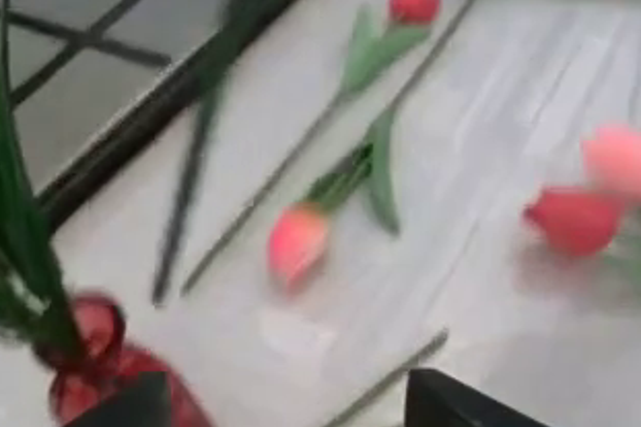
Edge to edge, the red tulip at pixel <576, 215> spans 42 millimeters.
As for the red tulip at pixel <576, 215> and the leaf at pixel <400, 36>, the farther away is the leaf.
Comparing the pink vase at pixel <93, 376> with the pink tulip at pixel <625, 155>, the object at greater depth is the pink tulip.
